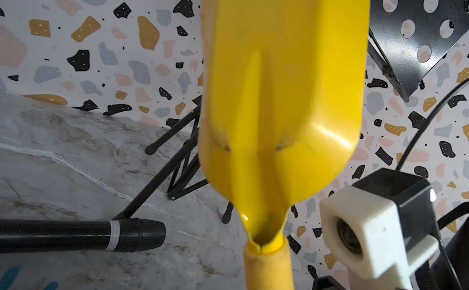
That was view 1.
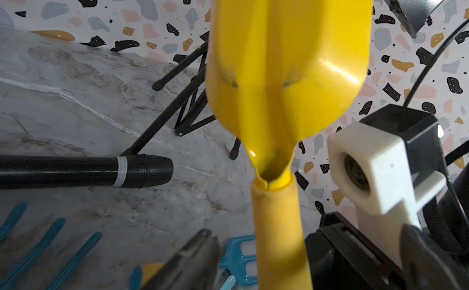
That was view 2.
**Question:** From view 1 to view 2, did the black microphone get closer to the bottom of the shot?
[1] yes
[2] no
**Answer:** 2

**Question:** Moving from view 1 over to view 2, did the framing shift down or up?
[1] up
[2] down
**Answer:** 2

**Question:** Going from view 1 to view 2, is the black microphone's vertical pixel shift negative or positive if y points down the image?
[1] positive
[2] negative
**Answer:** 2

